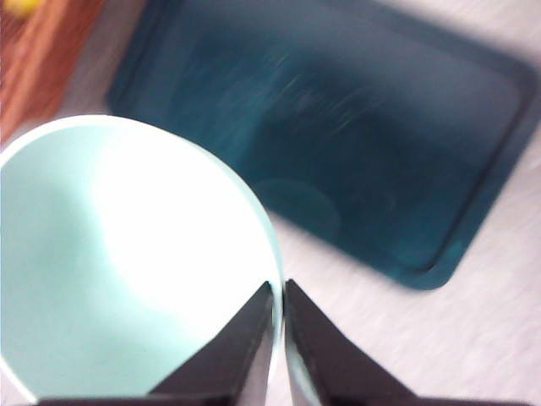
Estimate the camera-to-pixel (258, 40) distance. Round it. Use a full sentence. From the viewpoint of this photo, pixel (258, 40) is 26 cm away.
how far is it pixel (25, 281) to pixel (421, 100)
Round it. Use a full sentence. As the crow flies, pixel (25, 281) to pixel (421, 100) is 23 cm.
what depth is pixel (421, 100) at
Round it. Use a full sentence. Along the camera's viewing axis, pixel (421, 100) is 24 cm out.
